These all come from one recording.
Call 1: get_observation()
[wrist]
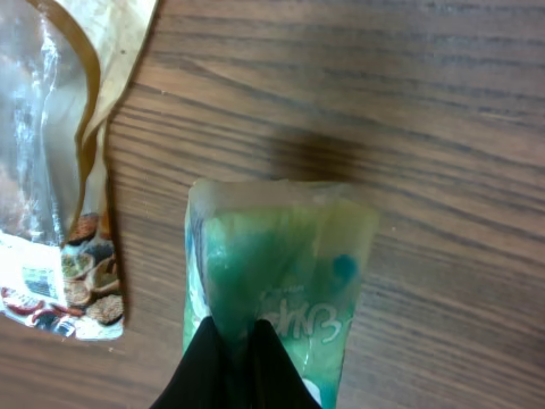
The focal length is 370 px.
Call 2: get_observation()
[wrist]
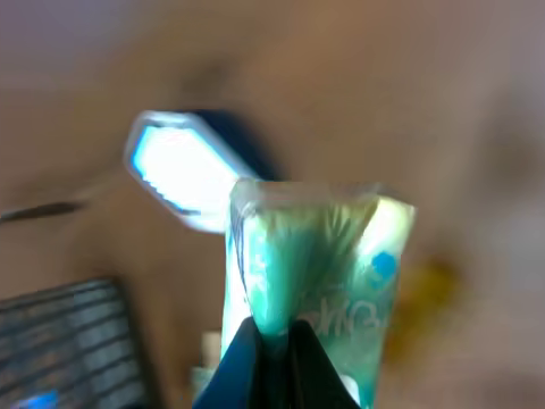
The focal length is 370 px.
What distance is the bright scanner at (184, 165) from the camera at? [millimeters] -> 348 mm
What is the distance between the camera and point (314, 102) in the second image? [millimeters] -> 322 mm
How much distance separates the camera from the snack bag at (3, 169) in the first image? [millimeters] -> 139 mm
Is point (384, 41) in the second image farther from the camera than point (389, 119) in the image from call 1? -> yep
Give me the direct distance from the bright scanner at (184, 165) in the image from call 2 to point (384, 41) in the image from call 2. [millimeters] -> 202 mm
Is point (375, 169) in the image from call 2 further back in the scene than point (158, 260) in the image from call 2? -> nope
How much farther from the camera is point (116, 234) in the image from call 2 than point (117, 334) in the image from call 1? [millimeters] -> 472 mm
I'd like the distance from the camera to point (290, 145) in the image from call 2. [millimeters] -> 351 mm
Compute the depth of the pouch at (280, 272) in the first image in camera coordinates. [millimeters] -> 94 mm
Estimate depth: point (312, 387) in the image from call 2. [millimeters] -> 62 mm
